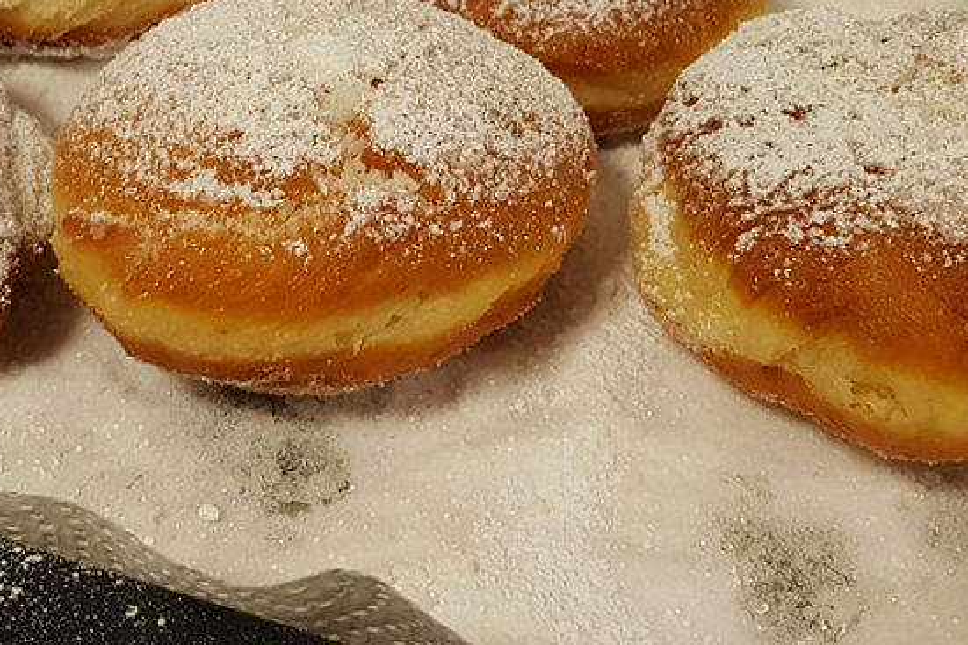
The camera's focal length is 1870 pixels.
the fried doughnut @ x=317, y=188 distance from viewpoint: 29.7 cm
